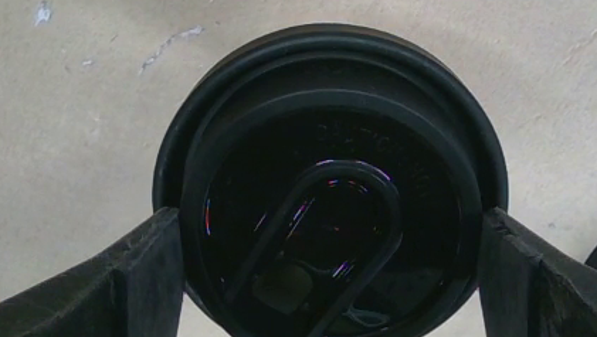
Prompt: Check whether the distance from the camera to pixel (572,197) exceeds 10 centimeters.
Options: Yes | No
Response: Yes

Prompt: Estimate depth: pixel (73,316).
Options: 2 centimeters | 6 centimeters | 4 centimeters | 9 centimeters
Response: 9 centimeters

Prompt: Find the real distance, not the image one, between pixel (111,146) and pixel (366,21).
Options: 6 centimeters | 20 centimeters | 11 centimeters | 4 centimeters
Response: 11 centimeters

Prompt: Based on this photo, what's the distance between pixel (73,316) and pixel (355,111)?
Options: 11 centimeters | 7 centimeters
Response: 7 centimeters

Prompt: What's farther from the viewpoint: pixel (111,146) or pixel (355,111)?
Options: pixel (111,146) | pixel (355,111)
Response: pixel (111,146)

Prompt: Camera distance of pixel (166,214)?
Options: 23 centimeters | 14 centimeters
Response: 14 centimeters

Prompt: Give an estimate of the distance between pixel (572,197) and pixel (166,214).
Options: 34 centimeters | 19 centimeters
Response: 19 centimeters

